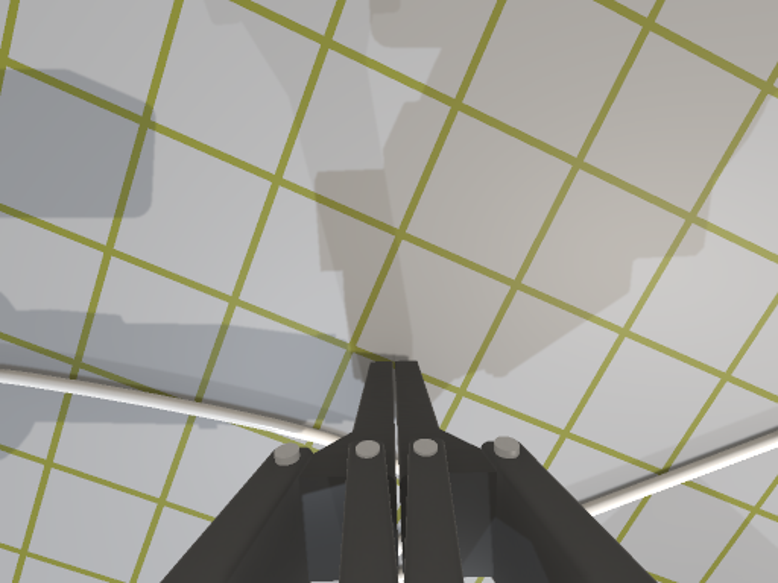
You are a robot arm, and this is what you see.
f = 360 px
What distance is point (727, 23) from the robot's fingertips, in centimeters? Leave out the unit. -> 14.2
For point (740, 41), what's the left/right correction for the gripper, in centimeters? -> 9.6 right
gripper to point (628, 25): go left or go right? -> right
